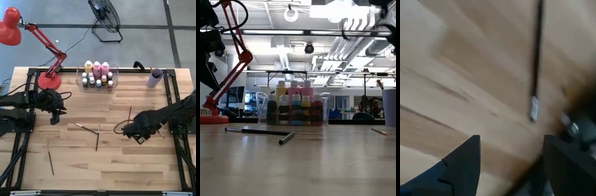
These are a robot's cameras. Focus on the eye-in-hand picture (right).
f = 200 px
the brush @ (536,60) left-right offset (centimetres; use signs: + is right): 3
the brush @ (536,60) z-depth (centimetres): 22
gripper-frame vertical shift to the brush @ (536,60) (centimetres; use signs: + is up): 3
